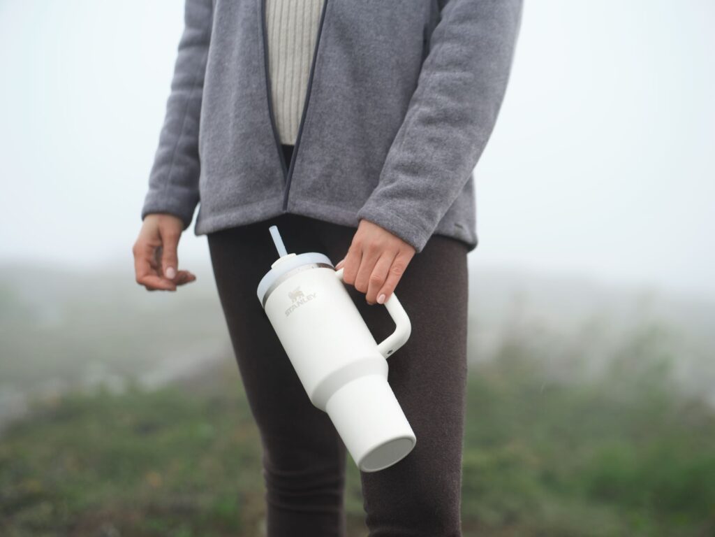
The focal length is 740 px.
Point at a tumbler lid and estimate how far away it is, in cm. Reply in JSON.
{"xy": [288, 266], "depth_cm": 87.5}
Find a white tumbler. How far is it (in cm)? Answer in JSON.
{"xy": [338, 354], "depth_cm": 82.0}
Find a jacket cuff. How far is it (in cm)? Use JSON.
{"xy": [394, 224], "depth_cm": 85.0}
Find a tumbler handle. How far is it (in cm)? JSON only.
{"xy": [398, 321], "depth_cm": 86.3}
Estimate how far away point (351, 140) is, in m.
0.946
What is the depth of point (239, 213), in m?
0.974
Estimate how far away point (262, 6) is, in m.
0.995
